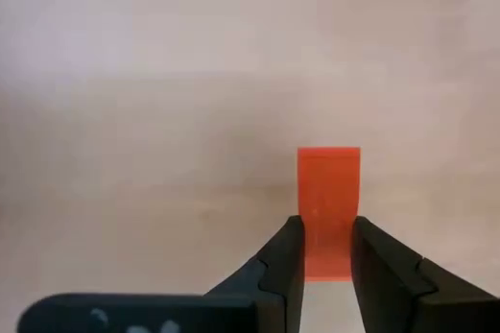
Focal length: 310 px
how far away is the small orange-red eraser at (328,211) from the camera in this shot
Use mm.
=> 99 millimetres
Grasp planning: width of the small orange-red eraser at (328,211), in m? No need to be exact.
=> 0.02 metres
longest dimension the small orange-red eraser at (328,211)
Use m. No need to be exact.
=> 0.05 metres
